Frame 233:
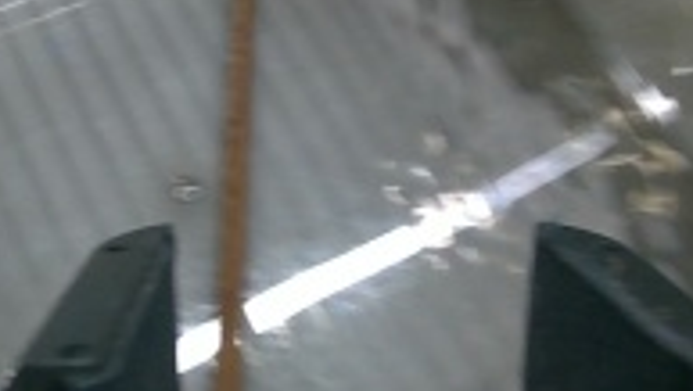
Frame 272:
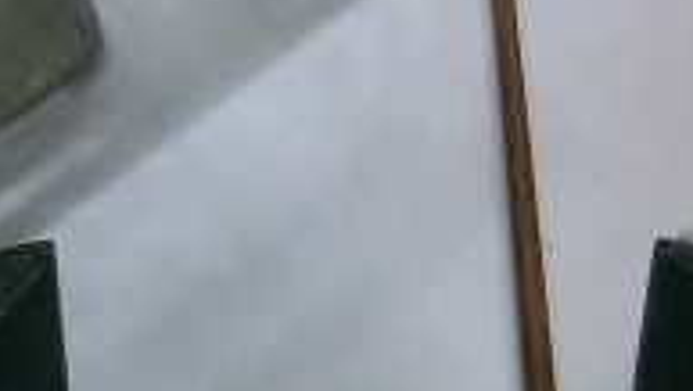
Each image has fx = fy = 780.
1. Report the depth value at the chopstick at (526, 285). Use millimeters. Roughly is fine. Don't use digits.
one hundred seventy-four millimetres
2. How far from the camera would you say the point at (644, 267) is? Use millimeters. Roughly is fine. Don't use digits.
one hundred eighty-one millimetres
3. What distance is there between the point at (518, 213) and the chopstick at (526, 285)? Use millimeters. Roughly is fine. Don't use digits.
seventeen millimetres
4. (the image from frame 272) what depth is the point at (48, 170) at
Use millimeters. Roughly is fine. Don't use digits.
one hundred sixty-nine millimetres
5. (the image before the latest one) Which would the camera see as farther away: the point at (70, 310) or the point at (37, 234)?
the point at (37, 234)
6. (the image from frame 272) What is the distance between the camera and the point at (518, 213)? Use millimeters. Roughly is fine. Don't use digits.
one hundred eighty millimetres
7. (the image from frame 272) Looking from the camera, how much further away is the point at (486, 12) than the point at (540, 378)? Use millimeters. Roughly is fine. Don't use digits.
thirty millimetres
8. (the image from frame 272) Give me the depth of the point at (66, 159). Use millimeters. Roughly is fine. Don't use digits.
one hundred seventy millimetres
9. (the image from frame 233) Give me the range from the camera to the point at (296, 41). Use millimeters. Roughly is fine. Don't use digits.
two hundred thirty-six millimetres
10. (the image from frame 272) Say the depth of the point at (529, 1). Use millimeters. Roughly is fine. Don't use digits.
two hundred millimetres
